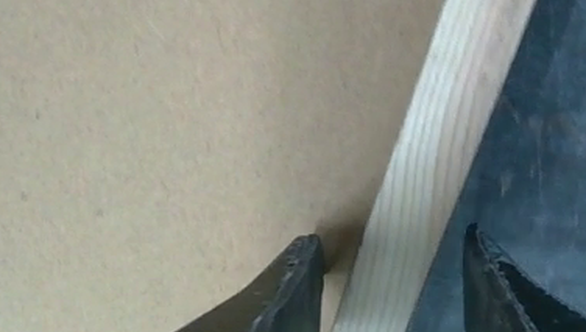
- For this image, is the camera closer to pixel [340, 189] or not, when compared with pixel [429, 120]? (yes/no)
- no
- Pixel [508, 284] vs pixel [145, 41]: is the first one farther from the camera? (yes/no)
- no
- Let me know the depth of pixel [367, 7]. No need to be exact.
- Somewhere near 5 inches.
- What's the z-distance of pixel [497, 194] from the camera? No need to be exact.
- Looks like 6 inches.
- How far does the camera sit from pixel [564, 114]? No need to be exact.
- Looks like 5 inches.
